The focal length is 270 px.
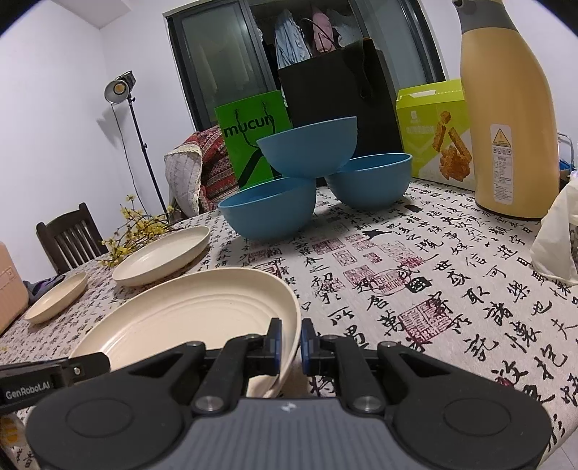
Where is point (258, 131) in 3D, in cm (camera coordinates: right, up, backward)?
(-8.0, 32.5, -62.0)

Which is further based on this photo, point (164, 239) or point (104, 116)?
point (104, 116)

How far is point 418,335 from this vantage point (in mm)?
165

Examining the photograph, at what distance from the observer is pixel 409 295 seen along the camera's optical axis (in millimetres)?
204

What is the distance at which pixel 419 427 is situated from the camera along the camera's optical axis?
0.043m

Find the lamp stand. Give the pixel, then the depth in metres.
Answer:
(142, 145), 1.584 metres

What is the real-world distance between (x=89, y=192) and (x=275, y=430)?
1.755 metres

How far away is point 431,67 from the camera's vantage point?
1876 millimetres

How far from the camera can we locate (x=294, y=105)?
1.954 ft

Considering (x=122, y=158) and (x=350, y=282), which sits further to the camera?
(x=122, y=158)

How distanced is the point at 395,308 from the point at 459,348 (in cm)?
6.4

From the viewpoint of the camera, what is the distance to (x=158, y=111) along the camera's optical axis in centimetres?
164.3

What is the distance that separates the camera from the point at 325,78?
1.723 feet

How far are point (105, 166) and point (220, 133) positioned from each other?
3.279 feet

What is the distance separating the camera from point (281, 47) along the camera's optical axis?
2.188m

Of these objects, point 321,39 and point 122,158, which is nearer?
point 122,158

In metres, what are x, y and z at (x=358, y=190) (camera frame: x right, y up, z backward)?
(0.099, 0.102, -0.371)

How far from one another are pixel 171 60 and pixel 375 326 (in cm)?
238.7
